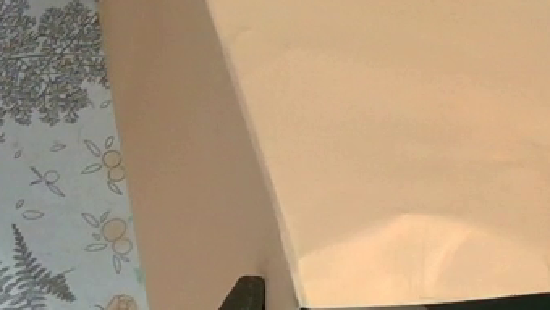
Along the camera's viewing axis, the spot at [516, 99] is 175 millimetres out.
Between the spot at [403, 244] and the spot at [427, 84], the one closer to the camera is the spot at [403, 244].
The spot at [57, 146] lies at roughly 353 millimetres from the camera.
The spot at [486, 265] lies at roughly 128 millimetres from the camera.
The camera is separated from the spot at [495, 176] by 149 millimetres.
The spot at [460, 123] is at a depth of 159 millimetres.
